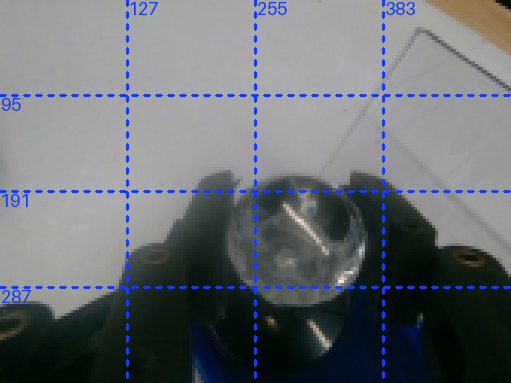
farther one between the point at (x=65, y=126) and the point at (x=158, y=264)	the point at (x=65, y=126)
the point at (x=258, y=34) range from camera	26.1 cm
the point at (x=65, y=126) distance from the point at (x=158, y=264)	17.1 cm
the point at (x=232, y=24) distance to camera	26.6 cm
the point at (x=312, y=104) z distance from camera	22.4 cm
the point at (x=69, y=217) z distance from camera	17.4 cm
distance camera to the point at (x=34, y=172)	18.8 cm
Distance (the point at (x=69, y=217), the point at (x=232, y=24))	18.5 cm
